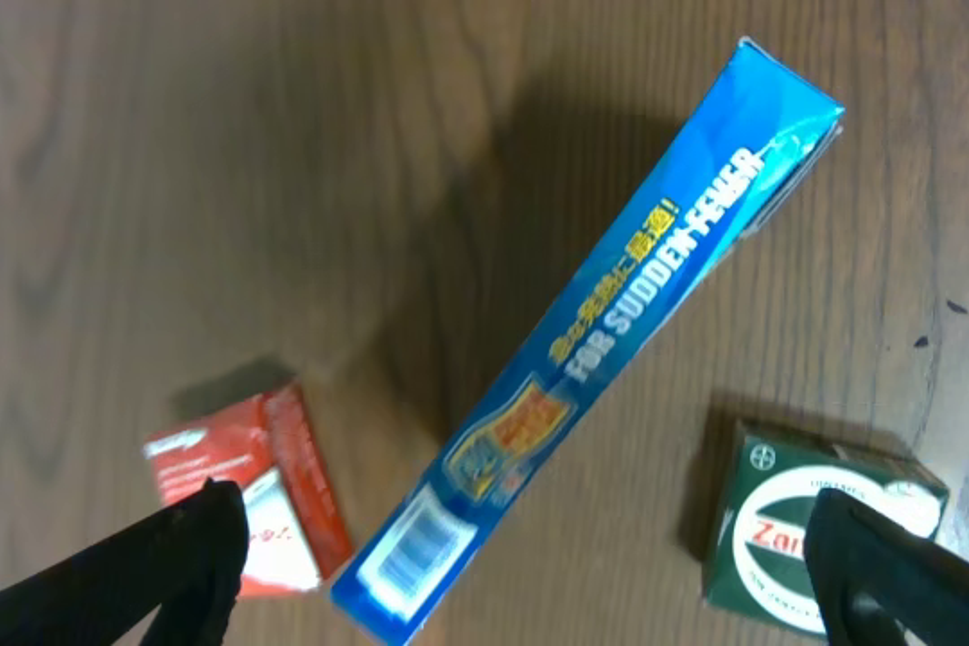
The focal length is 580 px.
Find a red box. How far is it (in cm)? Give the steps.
Location: (246, 445)
Endpoints: (218, 412), (289, 592)
Apparent size = √((289 − 218)² + (592 − 412)²) = 193 px
True size ≈ 8.3 cm
Distance = focal length × true size ÷ apparent size = 580 × 8.3 ÷ 193 = 24.9 cm
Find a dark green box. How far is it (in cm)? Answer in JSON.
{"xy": [788, 463], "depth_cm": 19.1}
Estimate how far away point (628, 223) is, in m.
0.123
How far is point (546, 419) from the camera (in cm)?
13.1
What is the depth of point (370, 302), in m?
0.260
